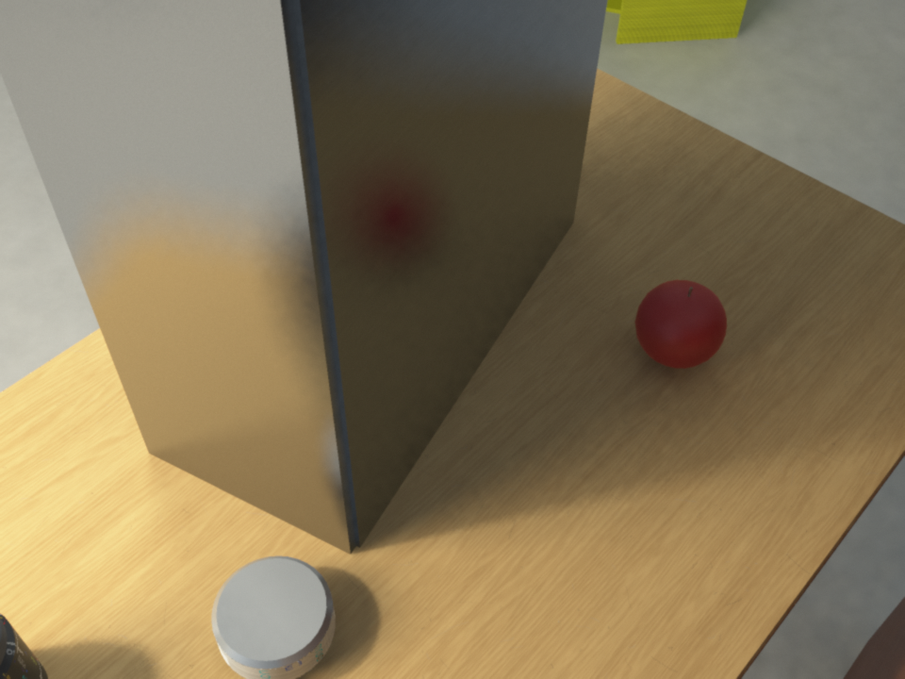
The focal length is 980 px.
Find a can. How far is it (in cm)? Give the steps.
Pixel: (273, 619)
Opposite edges: (211, 617), (335, 617)
Apparent size = 335 - 211 = 124 px
Physical size ≈ 8.6 cm
Distance = focal length × physical size / apparent size = 980 × 8.6 / 124 = 68.0 cm
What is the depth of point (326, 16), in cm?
43.0
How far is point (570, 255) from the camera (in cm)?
97.6
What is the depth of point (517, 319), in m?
0.920
